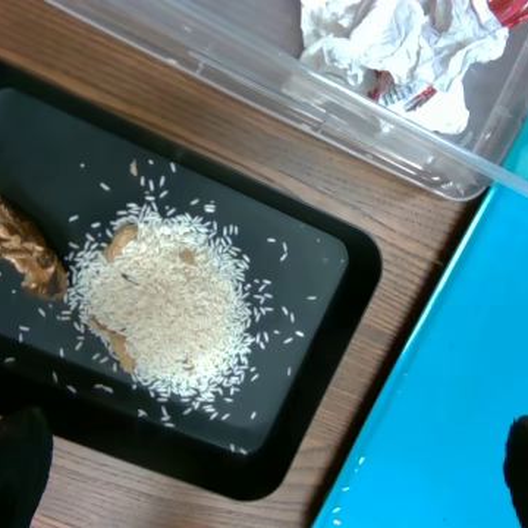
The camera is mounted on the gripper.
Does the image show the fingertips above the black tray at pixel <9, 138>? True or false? False
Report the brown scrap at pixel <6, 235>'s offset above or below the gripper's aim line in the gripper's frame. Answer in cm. Down by 3.2 cm
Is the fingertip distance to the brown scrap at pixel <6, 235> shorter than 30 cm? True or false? True
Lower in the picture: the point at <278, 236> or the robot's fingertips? The robot's fingertips
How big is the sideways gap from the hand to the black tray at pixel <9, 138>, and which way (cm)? Left by 16.5 cm
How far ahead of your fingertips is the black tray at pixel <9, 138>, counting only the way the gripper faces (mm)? Roughly 221 mm
